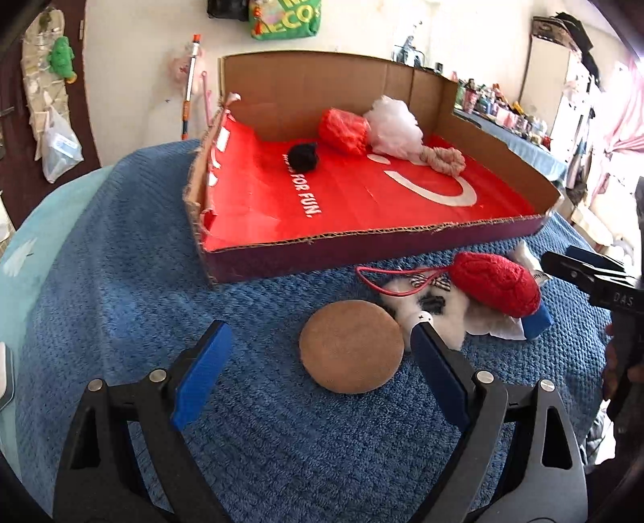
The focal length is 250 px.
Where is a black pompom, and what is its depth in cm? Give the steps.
Pixel: (303, 156)
Endpoints: (287, 159), (318, 156)
Apparent span = √((318 − 287)² + (159 − 156)²) = 31 px
Physical span ≈ 3.3 cm
Depth = focal length × physical span ÷ apparent span = 250 × 3.3 ÷ 31 = 26.6 cm
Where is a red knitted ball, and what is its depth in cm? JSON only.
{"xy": [495, 284], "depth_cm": 12.9}
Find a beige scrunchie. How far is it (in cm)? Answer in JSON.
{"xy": [443, 160], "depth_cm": 30.2}
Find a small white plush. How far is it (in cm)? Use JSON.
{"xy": [427, 306], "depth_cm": 14.0}
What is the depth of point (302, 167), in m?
0.254
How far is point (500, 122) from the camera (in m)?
1.081
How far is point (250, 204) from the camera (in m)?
0.185
